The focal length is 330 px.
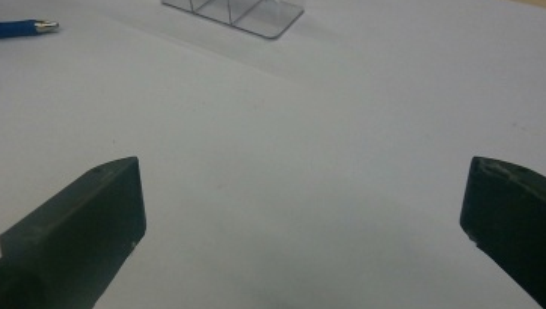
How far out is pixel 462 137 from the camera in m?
0.20

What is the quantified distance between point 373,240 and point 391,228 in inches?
0.49

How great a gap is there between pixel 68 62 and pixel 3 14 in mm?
113

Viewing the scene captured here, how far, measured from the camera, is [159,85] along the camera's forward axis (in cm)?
23.3

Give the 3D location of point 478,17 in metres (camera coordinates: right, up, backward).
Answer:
(0.181, 0.121, -0.285)

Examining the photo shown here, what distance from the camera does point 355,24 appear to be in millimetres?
280

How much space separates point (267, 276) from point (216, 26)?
0.704 ft

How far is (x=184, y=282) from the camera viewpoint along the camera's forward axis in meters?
0.15

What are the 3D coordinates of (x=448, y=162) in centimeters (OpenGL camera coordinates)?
(10.4, -0.4, -19.4)

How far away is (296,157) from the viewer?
19.5cm

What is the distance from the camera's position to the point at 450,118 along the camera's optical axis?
215 millimetres

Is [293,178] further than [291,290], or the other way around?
[293,178]

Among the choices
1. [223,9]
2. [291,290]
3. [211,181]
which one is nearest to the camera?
[291,290]

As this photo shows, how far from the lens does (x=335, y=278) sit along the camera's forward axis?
6.05 inches

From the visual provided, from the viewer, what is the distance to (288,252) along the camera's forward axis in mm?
161

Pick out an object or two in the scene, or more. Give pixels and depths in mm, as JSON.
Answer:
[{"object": "pen", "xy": [3, 29], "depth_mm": 261}]

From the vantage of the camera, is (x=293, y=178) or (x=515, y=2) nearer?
(x=293, y=178)

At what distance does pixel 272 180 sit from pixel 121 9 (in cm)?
23.1
